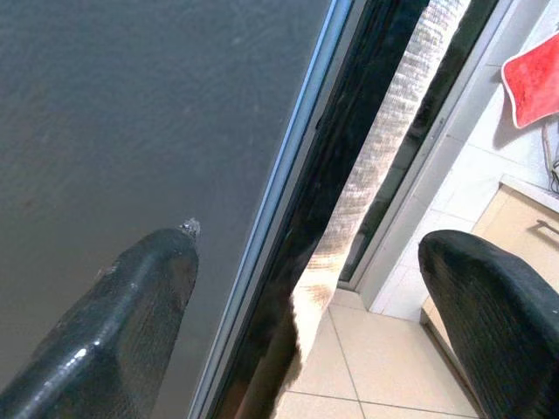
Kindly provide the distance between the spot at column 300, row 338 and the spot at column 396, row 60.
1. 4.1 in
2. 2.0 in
1
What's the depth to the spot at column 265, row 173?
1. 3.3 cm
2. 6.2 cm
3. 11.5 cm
3
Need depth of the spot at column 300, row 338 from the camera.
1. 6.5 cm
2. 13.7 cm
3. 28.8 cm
2
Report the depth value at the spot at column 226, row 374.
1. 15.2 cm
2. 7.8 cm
1
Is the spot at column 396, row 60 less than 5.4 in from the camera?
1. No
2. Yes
2
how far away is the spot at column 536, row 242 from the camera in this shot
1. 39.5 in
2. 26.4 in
1
